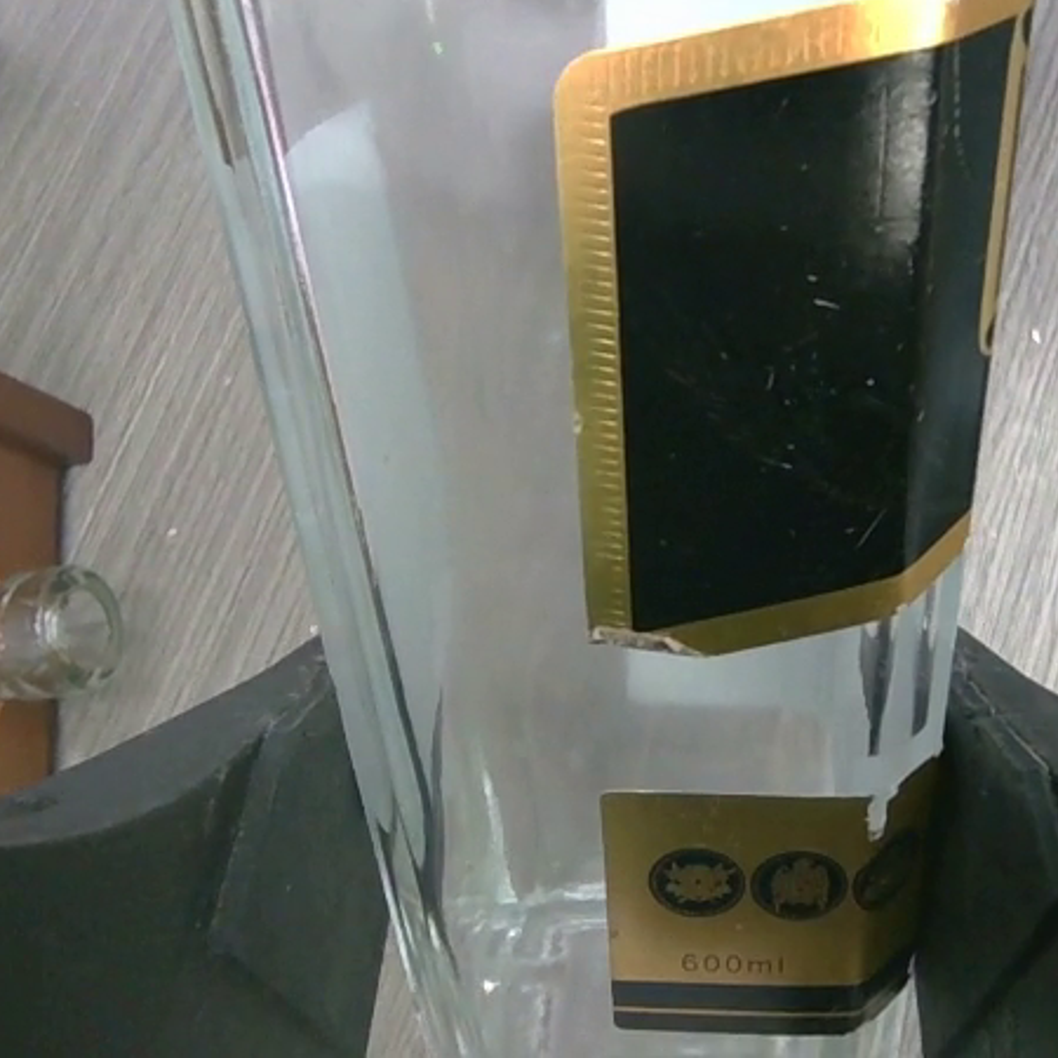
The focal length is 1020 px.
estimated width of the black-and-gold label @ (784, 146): 3.2 cm
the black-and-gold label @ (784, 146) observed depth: 6.8 cm
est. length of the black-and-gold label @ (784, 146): 4.6 cm
